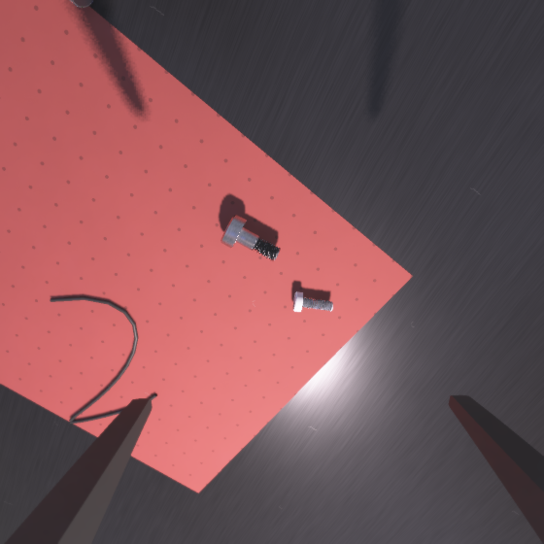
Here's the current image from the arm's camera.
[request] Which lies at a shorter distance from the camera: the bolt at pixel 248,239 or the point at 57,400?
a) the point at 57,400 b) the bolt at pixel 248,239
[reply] b)
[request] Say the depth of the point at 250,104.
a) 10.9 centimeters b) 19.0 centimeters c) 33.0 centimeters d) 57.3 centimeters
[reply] b)
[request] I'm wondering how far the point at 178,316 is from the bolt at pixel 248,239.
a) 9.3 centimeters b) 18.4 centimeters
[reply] a)
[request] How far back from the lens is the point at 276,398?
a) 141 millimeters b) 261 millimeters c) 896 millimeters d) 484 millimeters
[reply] b)
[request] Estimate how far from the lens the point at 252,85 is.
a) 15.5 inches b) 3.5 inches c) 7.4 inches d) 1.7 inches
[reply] c)
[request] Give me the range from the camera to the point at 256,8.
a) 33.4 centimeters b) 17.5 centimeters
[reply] b)
